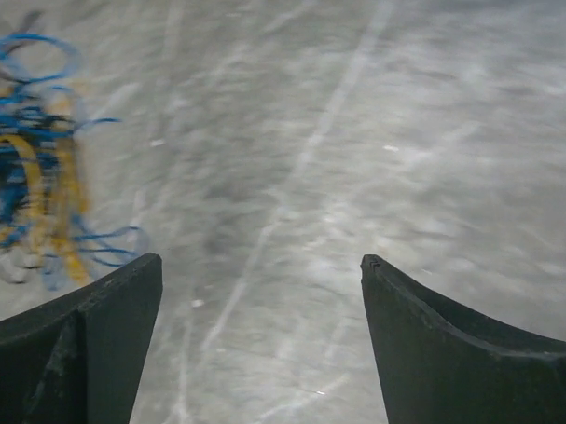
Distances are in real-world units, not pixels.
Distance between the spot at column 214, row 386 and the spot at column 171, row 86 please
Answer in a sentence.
They're about 244 millimetres apart.
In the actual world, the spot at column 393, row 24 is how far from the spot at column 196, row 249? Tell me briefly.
Around 203 millimetres, point to point.
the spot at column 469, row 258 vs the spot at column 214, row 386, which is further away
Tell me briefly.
Probably the spot at column 214, row 386.
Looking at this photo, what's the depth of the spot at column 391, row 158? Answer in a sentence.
That's 237 millimetres.
